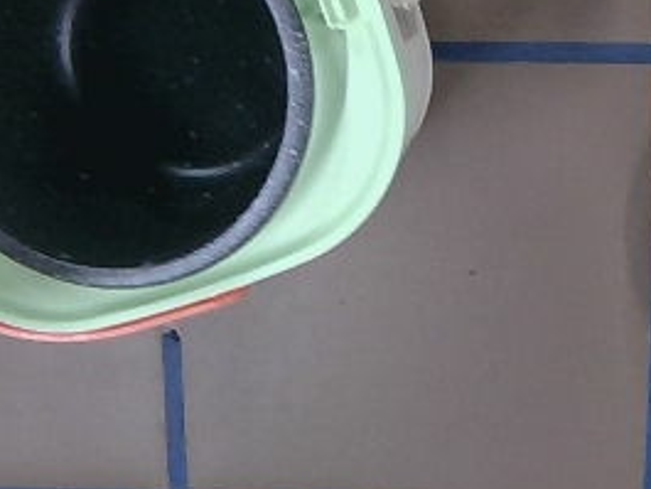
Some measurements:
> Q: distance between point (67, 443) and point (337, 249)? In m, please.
0.181m
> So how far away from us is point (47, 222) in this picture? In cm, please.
43.2cm
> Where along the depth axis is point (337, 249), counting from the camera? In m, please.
0.565m
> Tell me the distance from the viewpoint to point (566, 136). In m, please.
0.525m
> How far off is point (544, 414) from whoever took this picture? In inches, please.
22.3in
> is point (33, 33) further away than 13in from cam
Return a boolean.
True
